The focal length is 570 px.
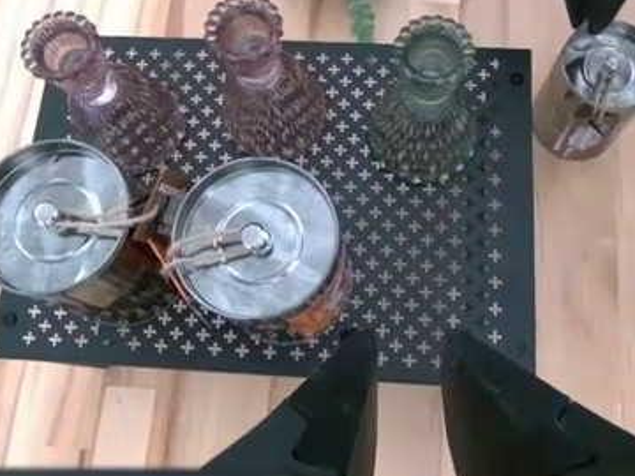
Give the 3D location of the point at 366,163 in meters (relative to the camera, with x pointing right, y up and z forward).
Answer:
(0.031, 0.047, 0.359)

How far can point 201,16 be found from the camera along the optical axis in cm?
56.4

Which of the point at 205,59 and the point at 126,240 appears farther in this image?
the point at 205,59

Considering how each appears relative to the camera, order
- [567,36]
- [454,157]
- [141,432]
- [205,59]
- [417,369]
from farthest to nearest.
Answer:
[567,36] > [141,432] > [205,59] > [454,157] > [417,369]

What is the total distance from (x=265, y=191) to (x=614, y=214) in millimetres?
345

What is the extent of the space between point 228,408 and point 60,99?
0.842 ft

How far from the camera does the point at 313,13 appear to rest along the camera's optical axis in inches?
21.75

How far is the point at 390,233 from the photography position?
345 mm

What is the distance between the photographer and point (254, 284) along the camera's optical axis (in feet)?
0.847

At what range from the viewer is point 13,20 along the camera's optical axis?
0.585m

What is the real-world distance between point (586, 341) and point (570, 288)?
0.147ft

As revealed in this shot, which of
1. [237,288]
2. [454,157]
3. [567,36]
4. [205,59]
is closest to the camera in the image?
[237,288]

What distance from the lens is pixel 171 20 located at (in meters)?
0.566

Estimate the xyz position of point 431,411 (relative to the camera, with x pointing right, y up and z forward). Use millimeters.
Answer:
(91, -138, 443)

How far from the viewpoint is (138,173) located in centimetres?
37.4

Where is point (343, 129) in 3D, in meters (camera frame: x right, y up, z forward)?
(0.017, 0.069, 0.368)

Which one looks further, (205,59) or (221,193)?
(205,59)

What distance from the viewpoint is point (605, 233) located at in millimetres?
468

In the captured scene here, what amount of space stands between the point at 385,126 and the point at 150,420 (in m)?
0.300

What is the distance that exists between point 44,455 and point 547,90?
49.6 centimetres

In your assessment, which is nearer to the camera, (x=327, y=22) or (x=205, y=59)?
(x=205, y=59)

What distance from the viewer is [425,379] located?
318mm

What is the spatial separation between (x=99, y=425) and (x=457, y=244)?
0.324 metres
